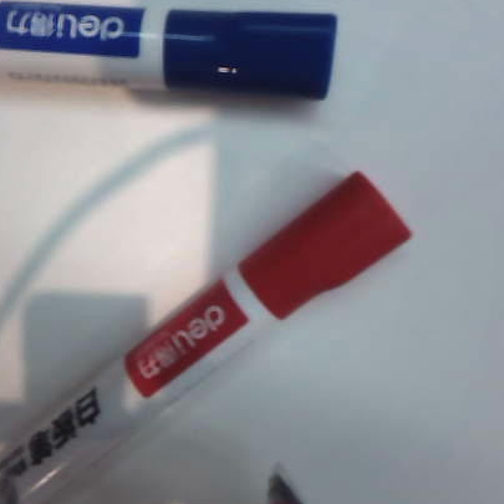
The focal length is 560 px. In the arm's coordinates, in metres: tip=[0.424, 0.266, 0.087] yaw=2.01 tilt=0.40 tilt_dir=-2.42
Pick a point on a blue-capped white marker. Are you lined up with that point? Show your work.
Blue-capped white marker: pixel (136, 47)
Going straight down, the gripper lands at: (171, 411)
Error right in the image ≈ -0.006 m
Error up in the image ≈ 0.074 m
Image right, in the arm's axes = (cos(yaw), sin(yaw)) = (cos(2.01), sin(2.01)) = (-0.425, 0.905)
Image up, in the arm's axes = (-sin(yaw), cos(yaw)) = (-0.905, -0.425)
Move = error right * image right + error up * image up = -0.006 * (-0.425, 0.905) + 0.074 * (-0.905, -0.425) = (-0.064, -0.037) m
Goal = tip + move = (0.424, 0.266) + (-0.064, -0.037) = (0.360, 0.229) m
Distance to move = sqrt((-0.064)^2 + (-0.037)^2) = 0.074 m
Lined up (within 0.02 m)? 0.074 >= 0.02, so no
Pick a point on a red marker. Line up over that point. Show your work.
Red marker: pixel (352, 225)
Going straight down, the gripper lands at: (171, 411)
Error right in the image ≈ 0.035 m
Error up in the image ≈ 0.042 m
Image right, in the arm's axes = (cos(yaw), sin(yaw)) = (cos(2.01), sin(2.01)) = (-0.425, 0.905)
Image up, in the arm's axes = (-sin(yaw), cos(yaw)) = (-0.905, -0.425)
Move = error right * image right + error up * image up = 0.035 * (-0.425, 0.905) + 0.042 * (-0.905, -0.425) = (-0.053, 0.014) m
Goal = tip + move = (0.424, 0.266) + (-0.053, 0.014) = (0.371, 0.280) m
Distance to move = sqrt((-0.053)^2 + 0.014^2) = 0.055 m
Lined up before moving (within 0.02 m)? 0.055 >= 0.02, so no
